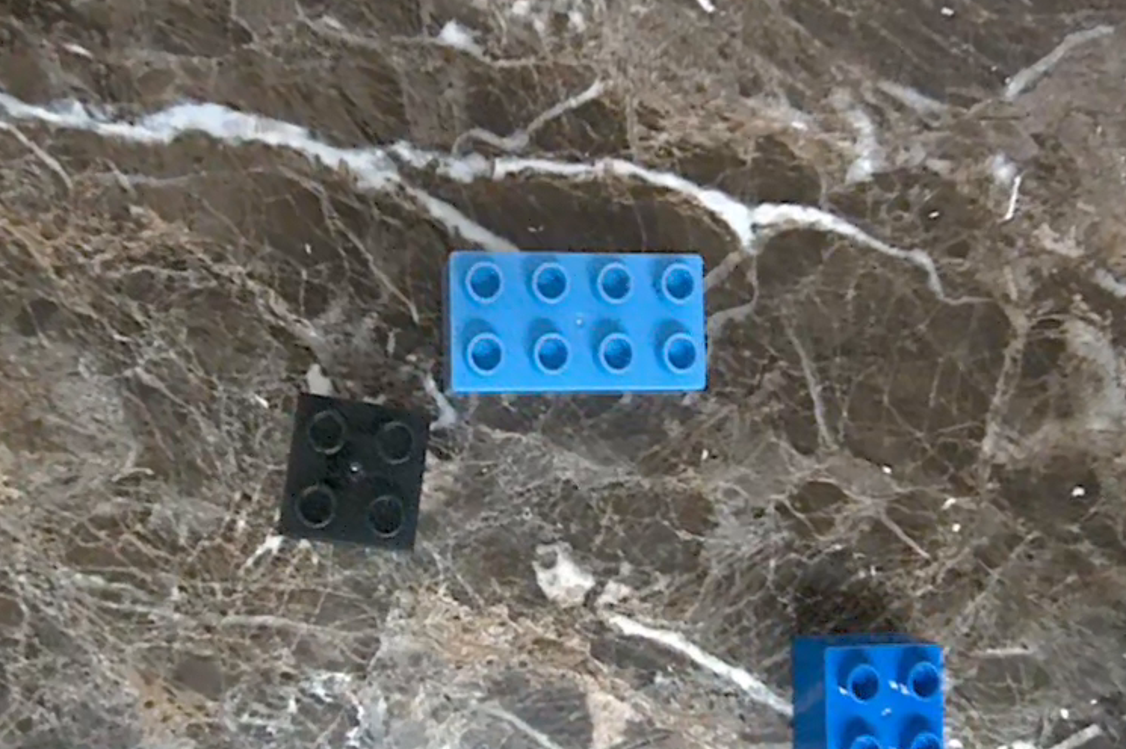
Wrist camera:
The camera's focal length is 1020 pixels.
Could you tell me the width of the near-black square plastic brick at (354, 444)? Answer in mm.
The span of the near-black square plastic brick at (354, 444) from edge to edge is 31mm.
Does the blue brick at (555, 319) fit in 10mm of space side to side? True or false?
False
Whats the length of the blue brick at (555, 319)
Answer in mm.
Along its longest axis, the blue brick at (555, 319) measures 63mm.
